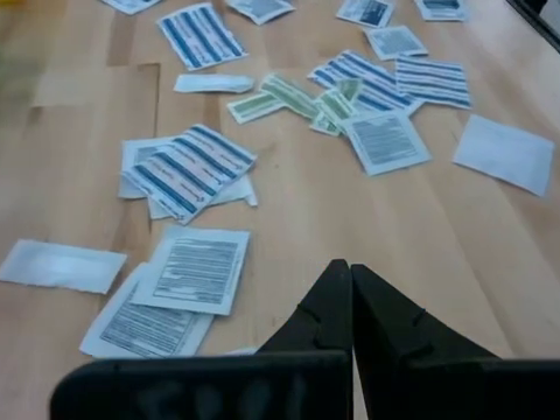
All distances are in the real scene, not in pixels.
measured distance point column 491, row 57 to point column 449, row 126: 4.5 in
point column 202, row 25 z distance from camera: 13.8 in
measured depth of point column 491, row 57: 12.8 in
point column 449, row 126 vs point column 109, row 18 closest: point column 449, row 126
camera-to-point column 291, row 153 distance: 10.1 in
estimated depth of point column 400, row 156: 9.9 in
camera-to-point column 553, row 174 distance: 9.4 in
